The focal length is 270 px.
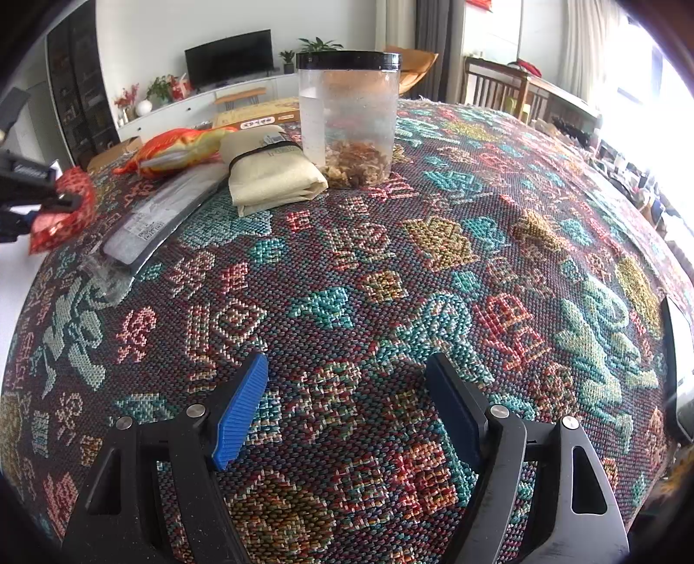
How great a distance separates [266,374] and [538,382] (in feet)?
0.46

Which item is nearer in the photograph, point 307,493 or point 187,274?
point 307,493

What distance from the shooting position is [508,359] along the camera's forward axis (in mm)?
120

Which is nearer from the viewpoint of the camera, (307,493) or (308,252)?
(307,493)

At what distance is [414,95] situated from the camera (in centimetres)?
205.9

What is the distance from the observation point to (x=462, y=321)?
13.7 centimetres

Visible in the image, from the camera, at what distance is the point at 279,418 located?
0.11 m

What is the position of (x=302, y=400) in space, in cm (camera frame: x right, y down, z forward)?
(-1.9, 5.1, 11.3)

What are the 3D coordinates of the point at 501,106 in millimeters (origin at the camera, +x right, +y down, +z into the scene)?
(1267, -1457, 1516)

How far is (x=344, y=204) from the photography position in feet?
0.68

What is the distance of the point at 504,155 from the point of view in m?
0.30

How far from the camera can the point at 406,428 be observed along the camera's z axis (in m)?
0.10

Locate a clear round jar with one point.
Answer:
[348, 117]

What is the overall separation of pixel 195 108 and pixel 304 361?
291.6 cm

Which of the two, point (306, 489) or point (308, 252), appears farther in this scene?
point (308, 252)

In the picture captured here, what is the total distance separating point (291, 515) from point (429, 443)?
67 millimetres

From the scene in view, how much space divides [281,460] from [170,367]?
8.0 cm

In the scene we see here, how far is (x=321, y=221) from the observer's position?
0.19 metres
